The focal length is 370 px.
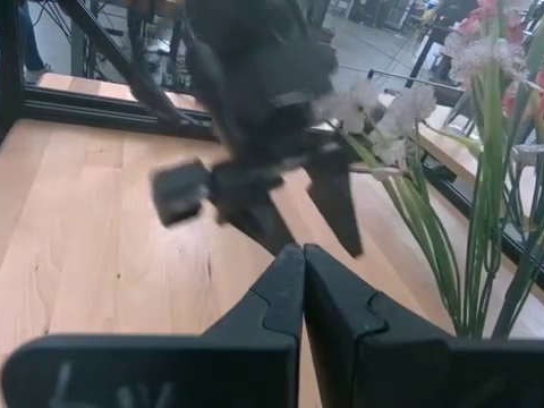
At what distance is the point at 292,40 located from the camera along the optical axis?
226mm

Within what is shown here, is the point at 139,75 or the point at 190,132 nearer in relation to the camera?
the point at 139,75

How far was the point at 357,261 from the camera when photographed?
18.24 inches

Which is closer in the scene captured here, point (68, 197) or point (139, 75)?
point (68, 197)

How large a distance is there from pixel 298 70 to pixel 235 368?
0.714 ft

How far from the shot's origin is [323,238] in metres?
0.480

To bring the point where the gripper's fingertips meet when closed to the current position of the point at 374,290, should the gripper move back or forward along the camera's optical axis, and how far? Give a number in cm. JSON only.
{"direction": "back", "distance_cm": 3.3}

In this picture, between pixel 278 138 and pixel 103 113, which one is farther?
pixel 103 113

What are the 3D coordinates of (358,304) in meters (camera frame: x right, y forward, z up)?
(0.016, 0.070, -0.019)

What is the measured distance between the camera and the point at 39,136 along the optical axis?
1.572 feet

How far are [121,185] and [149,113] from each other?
0.174 meters

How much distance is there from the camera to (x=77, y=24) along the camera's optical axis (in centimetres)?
45.4

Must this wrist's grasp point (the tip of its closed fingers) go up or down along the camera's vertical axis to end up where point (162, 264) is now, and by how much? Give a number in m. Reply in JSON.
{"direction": "down", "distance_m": 0.043}

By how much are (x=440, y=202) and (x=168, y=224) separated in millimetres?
562

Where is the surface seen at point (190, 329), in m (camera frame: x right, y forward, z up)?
(-0.070, 0.317, -0.108)

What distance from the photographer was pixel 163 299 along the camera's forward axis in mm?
332

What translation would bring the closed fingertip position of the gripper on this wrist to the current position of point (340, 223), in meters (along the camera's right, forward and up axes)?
(0.041, 0.156, 0.004)

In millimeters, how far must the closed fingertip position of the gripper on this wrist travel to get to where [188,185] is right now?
138

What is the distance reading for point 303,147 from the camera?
256mm

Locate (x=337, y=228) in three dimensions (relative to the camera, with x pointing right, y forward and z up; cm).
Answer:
(4.7, 26.8, -1.8)

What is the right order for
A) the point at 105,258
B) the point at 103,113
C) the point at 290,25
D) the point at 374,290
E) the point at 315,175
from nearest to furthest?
the point at 374,290, the point at 290,25, the point at 315,175, the point at 105,258, the point at 103,113

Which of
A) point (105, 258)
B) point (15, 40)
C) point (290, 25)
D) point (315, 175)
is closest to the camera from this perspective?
point (290, 25)

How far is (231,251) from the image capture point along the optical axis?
1.347ft

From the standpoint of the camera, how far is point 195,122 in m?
0.590

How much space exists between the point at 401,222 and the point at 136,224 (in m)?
0.388

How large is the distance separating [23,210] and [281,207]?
0.304 m

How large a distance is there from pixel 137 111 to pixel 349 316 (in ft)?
1.900
